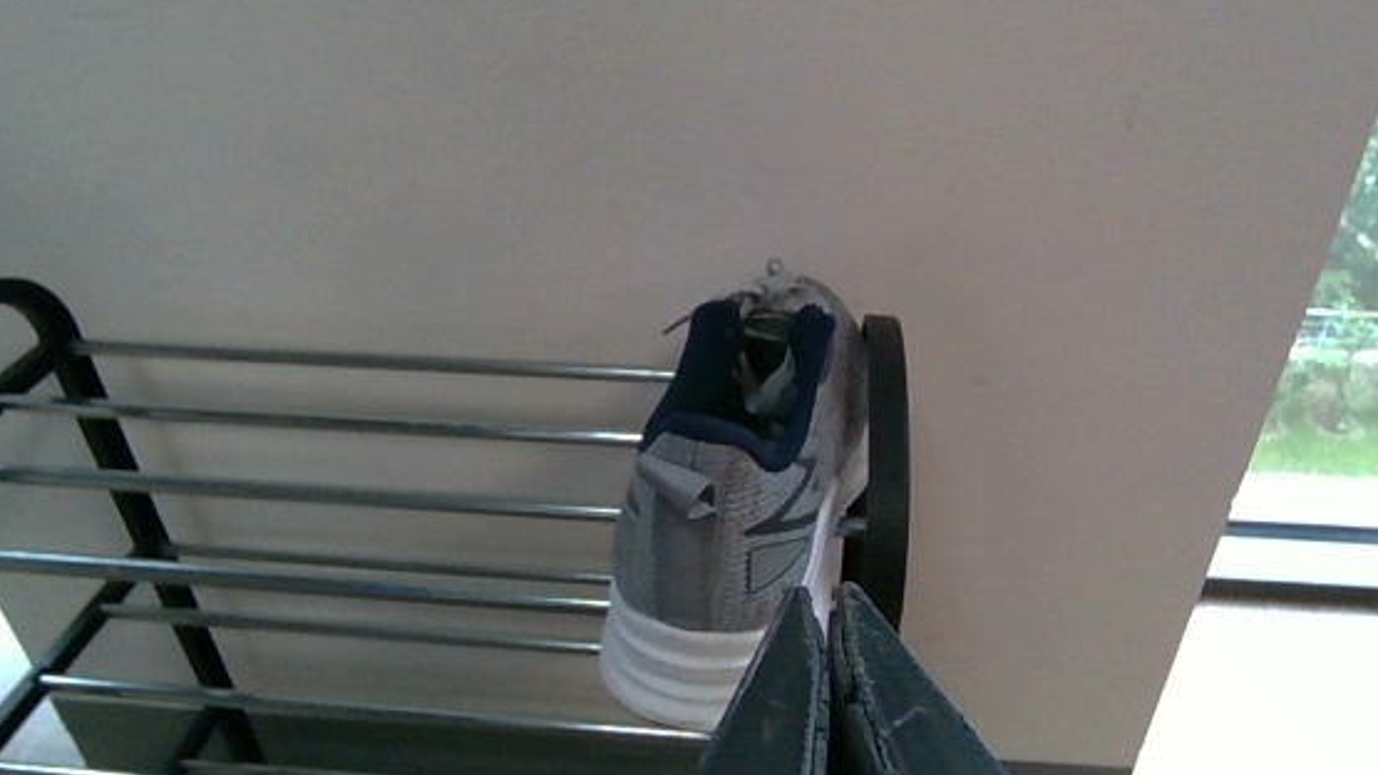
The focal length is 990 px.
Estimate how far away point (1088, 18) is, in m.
0.46
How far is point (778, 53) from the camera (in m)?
0.48
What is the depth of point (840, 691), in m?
0.08
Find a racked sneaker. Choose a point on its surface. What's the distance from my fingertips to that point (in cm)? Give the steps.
Where the fingertips would meet: pixel (823, 616), depth ≈ 10.0 cm
Racked sneaker: pixel (731, 532), depth ≈ 30.9 cm
Forward = object depth − fingertip depth = 30.9 − 10.0 = 20.9 cm
Right of the fingertips ≈ -1.2 cm
Down from the fingertips ≈ 2.1 cm
Straight-line distance = √(forward² + right² + down²) = √(20.9² + (-1.2)² + 2.1²) = 21.0 cm
